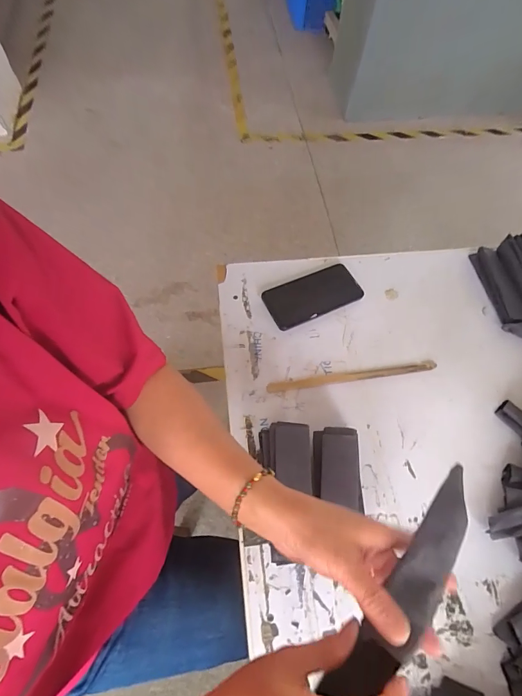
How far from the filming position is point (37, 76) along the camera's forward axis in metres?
2.087

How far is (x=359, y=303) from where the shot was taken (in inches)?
24.99

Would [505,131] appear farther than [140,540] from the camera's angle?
Yes

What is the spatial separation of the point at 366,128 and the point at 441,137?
44.3cm

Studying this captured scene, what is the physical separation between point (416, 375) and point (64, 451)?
496 mm

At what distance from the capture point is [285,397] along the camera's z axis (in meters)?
0.558

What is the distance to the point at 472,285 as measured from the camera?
2.153 ft

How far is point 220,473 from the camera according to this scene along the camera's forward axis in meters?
0.344

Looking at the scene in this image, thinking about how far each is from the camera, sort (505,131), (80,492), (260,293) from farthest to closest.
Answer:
(505,131)
(260,293)
(80,492)

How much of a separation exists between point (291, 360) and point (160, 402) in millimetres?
258

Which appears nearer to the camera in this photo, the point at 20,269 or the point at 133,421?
the point at 20,269

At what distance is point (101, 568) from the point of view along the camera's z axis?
376mm

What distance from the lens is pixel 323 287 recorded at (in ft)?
2.092

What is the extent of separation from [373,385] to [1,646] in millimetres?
494

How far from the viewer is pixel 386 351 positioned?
59.7cm

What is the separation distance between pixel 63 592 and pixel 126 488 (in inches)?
4.15

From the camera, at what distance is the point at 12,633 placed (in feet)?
0.820

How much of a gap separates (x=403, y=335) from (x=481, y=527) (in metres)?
0.291

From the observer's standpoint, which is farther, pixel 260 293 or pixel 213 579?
pixel 260 293

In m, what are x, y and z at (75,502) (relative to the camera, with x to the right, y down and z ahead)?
(-0.142, 0.118, 0.283)

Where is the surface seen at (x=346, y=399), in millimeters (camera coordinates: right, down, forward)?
(130, 77, 559)

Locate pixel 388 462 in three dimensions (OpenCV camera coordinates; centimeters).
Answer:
(18.0, 16.1, 52.2)

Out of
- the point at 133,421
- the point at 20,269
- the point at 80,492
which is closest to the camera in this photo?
the point at 20,269
